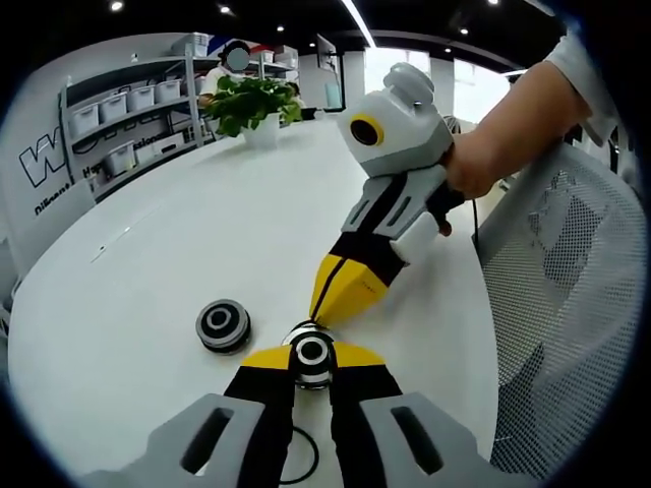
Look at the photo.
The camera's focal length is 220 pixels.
Between the surface at [472, 266] and the small metal wheel at pixel [312, 349], the nearer to the camera turns out to be the small metal wheel at pixel [312, 349].
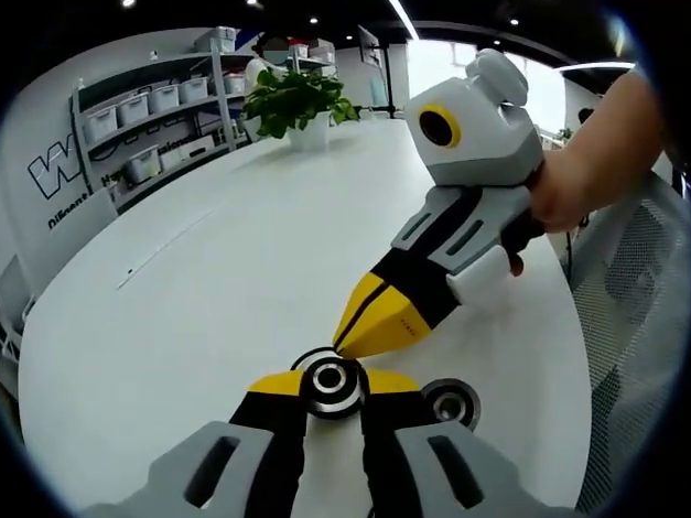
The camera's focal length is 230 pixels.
Between the small metal wheel at pixel [331, 387] and the surface at [287, 254], the nearer to the camera turns out to be the small metal wheel at pixel [331, 387].
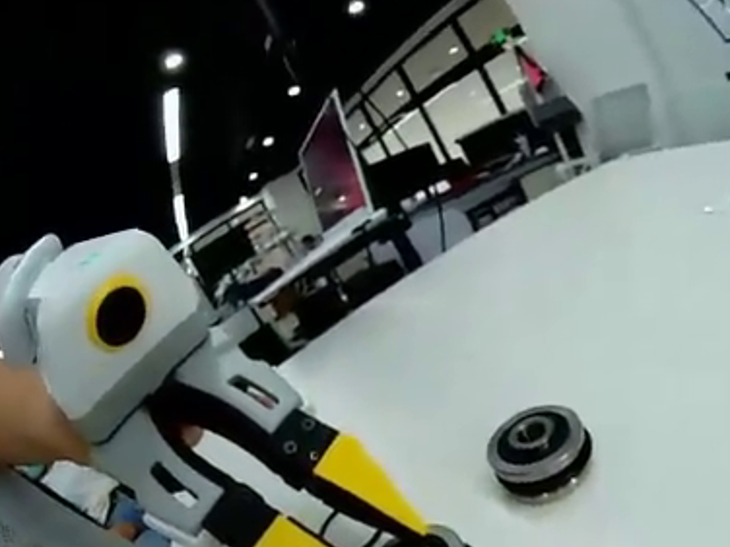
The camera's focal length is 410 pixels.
Between the surface at [509, 78] and the surface at [431, 128], the nearer to the camera turns out to be the surface at [509, 78].
